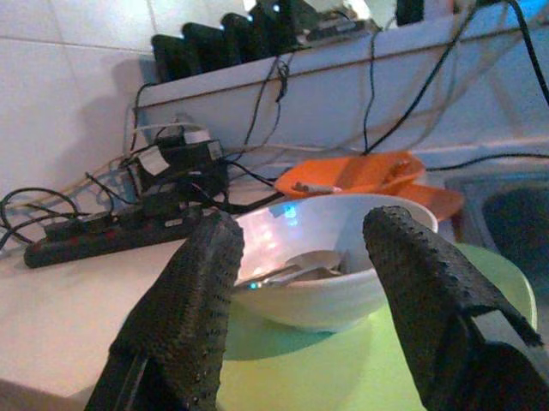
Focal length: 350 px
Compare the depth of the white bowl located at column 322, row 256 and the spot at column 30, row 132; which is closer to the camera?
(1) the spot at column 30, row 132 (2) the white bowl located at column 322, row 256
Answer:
2
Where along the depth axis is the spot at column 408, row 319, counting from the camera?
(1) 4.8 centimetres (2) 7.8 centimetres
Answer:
2
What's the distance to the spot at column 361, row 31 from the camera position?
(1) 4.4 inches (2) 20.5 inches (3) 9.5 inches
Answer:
2
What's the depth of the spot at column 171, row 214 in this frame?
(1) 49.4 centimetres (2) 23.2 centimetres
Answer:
1
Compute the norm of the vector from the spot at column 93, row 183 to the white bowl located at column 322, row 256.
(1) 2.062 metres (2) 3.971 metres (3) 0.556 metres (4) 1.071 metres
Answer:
3
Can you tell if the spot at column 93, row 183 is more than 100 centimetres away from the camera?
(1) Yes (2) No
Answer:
2
